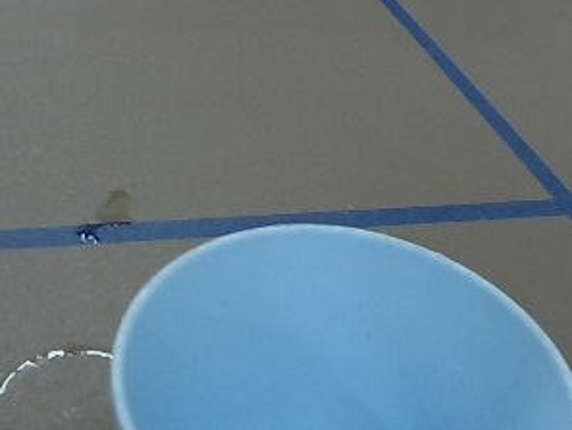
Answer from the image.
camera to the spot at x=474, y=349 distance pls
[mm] 171
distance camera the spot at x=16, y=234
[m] 0.291
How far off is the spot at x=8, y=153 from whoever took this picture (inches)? 12.9
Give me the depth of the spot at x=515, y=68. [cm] 45.5
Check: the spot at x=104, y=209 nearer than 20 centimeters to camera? No.
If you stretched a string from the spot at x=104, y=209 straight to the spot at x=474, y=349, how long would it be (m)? 0.171
